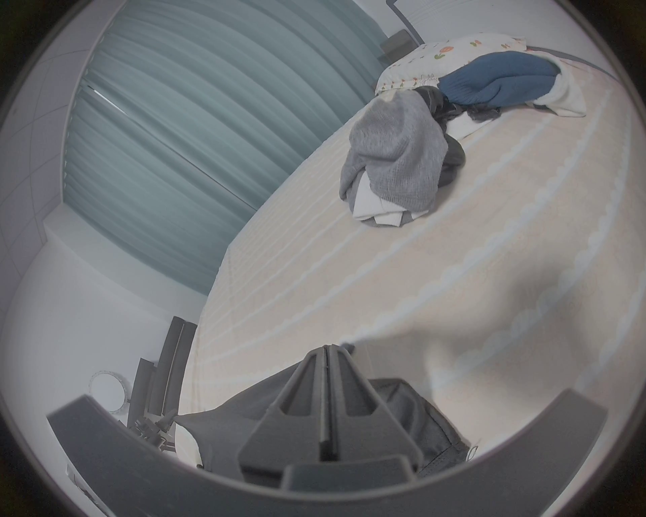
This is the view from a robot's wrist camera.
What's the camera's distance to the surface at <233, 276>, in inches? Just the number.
29.0
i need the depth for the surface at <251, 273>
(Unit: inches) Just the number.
22.1
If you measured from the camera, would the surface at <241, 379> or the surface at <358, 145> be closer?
surface at <358, 145>
